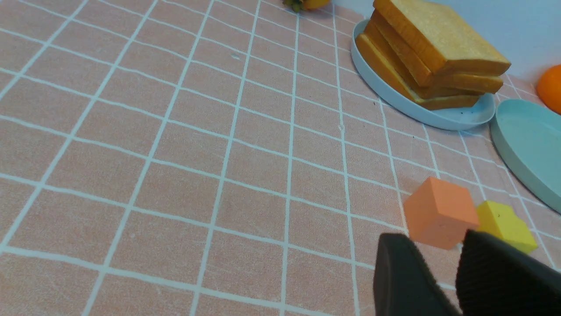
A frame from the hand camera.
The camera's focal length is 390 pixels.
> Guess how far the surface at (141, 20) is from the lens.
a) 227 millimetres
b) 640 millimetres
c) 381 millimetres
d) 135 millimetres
c
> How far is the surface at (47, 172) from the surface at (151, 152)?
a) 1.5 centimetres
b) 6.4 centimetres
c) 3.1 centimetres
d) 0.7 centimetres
b
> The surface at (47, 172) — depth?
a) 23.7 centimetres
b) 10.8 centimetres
a
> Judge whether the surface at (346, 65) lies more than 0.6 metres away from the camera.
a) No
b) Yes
a
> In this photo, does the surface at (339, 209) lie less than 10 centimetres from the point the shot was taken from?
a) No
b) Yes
a
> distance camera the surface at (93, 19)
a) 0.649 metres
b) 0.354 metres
b
